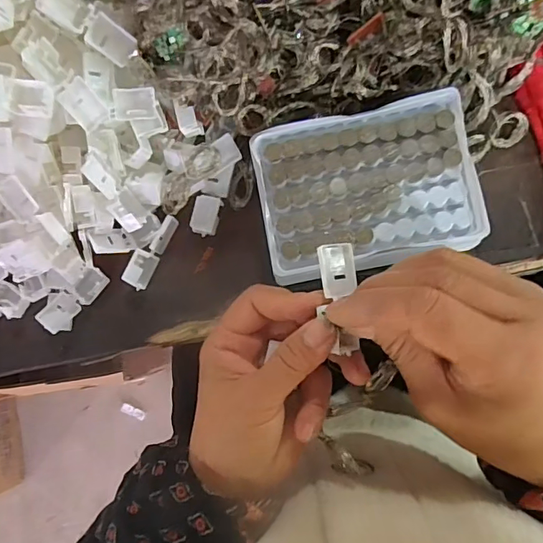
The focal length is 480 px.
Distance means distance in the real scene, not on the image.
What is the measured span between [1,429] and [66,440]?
0.474ft

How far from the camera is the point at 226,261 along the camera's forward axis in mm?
339

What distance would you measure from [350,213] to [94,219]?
0.542ft

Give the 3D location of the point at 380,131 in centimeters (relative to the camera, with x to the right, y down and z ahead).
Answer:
(6.4, -8.4, 30.9)

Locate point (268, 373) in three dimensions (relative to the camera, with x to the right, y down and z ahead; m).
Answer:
(-0.002, 0.053, 0.241)

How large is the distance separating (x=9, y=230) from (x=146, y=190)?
0.105m

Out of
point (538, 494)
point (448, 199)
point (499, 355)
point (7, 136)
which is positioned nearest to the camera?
point (499, 355)

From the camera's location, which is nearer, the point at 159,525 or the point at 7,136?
the point at 159,525

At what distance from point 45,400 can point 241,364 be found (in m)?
0.926

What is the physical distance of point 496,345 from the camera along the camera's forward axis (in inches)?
7.48

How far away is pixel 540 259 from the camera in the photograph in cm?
33.5

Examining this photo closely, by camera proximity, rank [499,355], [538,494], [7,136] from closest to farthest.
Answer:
1. [499,355]
2. [538,494]
3. [7,136]

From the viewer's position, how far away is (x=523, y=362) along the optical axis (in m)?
0.190

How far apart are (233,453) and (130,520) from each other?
78 mm

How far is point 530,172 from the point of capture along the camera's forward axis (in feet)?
1.124

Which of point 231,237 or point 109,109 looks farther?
point 231,237

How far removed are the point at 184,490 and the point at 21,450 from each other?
961 mm

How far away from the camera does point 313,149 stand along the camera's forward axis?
12.29 inches

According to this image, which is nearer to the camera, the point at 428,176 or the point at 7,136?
the point at 7,136

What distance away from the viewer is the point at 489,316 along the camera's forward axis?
0.201 metres

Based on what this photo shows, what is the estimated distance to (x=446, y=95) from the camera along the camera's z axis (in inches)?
12.48

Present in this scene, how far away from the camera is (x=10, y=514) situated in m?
1.009

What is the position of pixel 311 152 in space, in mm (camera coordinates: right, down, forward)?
(23, -74, 313)
